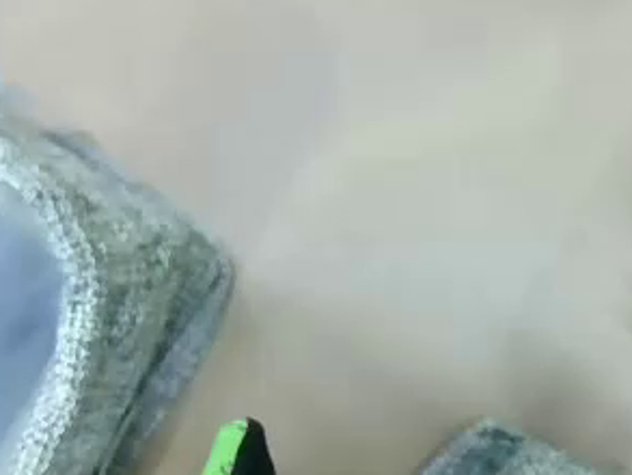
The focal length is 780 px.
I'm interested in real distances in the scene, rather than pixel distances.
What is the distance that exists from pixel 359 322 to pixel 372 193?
0.042 meters

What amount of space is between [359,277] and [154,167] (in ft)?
0.254

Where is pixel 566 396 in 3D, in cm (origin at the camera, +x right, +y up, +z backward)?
(8.1, -5.3, -24.7)

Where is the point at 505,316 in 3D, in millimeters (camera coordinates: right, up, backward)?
(61, -26, -250)

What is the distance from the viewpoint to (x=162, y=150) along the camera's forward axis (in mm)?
262

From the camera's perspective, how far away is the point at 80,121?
0.867 feet

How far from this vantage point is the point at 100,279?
150mm

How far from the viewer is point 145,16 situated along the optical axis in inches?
10.50

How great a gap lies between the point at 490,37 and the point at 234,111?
90mm

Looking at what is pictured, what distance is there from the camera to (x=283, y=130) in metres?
0.260

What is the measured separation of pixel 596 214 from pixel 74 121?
181 mm

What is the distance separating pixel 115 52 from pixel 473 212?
0.135 meters

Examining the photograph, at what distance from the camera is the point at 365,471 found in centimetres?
24.8

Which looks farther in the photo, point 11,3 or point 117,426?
point 11,3

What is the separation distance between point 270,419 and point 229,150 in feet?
0.291

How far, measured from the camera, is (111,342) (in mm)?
161

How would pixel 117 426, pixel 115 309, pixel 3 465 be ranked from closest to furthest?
pixel 115 309 → pixel 117 426 → pixel 3 465

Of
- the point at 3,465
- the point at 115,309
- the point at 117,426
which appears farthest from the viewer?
the point at 3,465

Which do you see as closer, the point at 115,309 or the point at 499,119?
the point at 115,309

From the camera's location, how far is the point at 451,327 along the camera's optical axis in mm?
251

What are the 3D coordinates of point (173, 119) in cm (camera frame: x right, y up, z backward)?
(-4.9, 3.9, -26.2)

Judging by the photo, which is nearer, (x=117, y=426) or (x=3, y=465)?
(x=117, y=426)

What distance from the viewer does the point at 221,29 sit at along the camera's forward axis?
265 mm
